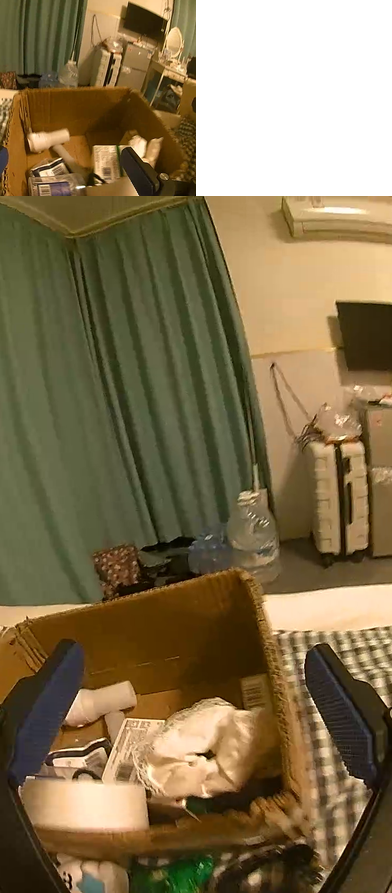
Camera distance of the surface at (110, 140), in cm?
About 34.5 centimetres
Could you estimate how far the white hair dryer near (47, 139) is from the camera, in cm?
About 25.7 centimetres
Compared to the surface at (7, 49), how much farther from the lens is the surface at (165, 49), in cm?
About 78.2 centimetres
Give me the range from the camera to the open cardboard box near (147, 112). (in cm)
About 29.0 centimetres
